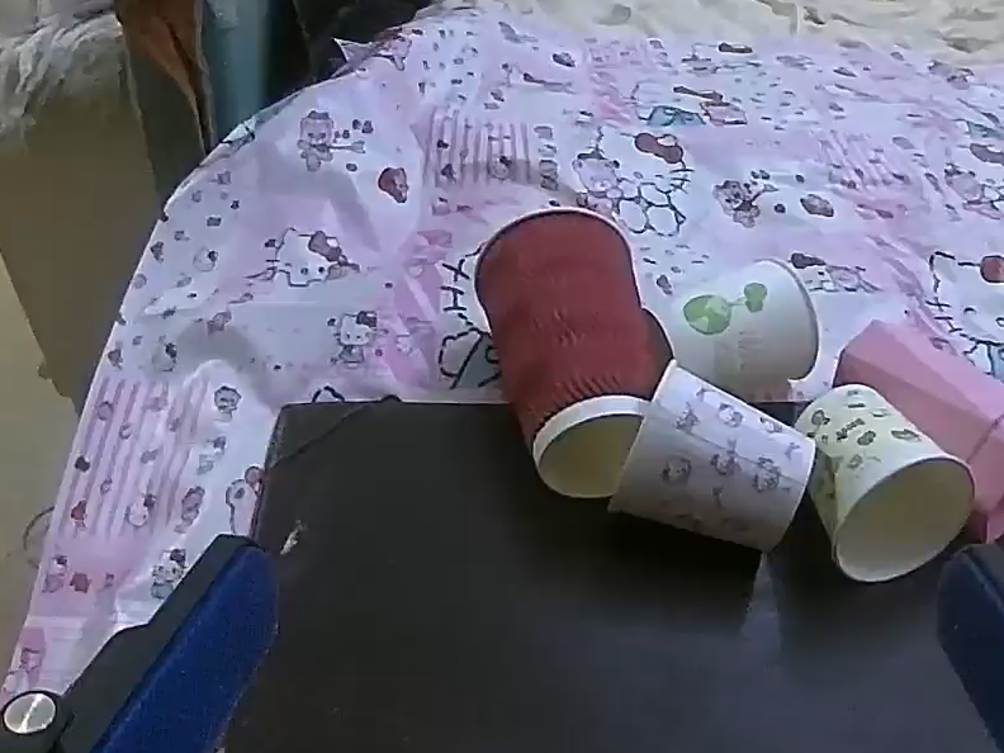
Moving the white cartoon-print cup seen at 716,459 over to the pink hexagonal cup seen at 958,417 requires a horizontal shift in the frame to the right.
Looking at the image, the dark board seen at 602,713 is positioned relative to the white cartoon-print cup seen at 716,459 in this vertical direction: down.
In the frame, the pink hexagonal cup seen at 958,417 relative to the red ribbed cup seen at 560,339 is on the right.
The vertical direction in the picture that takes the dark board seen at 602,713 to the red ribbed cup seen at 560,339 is up.
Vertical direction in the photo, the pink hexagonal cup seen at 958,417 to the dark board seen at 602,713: down.
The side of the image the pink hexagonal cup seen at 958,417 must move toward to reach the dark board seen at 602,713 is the left.
